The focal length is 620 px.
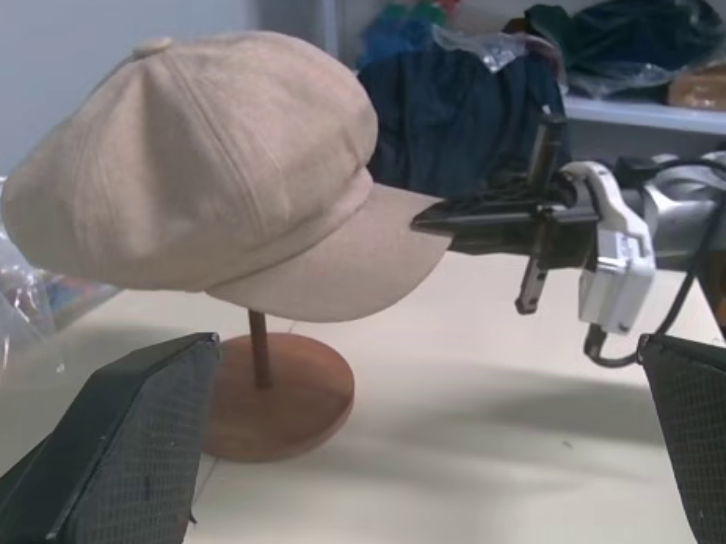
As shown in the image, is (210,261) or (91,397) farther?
(210,261)

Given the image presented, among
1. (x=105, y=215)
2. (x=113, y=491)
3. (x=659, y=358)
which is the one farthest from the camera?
(x=105, y=215)

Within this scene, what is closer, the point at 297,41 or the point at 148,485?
the point at 148,485

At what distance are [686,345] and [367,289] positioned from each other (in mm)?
237

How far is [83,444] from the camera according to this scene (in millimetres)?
64

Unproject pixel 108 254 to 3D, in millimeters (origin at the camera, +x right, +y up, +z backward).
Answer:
(-117, 8, -288)

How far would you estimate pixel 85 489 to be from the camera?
0.196ft

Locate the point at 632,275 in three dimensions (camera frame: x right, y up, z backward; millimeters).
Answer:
(127, -1, -289)

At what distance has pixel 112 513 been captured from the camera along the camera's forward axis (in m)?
0.064

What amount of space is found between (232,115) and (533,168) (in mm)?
173

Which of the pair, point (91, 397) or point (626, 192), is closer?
point (91, 397)

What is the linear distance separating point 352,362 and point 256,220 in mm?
234

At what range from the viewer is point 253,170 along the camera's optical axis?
0.918 feet

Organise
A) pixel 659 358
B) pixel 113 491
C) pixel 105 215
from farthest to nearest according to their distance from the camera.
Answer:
pixel 105 215
pixel 659 358
pixel 113 491

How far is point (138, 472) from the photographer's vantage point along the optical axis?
0.070 m

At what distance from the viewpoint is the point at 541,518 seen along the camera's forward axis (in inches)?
14.46

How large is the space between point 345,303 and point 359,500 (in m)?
0.135

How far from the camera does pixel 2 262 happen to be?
476 mm

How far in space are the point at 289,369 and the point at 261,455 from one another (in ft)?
0.291

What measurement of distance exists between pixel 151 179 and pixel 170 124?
2.7cm

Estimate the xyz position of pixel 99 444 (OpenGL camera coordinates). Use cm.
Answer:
(-2.8, -1.8, -6.4)

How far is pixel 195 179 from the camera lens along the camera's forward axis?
0.282 m

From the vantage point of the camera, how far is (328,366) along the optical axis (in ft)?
1.580
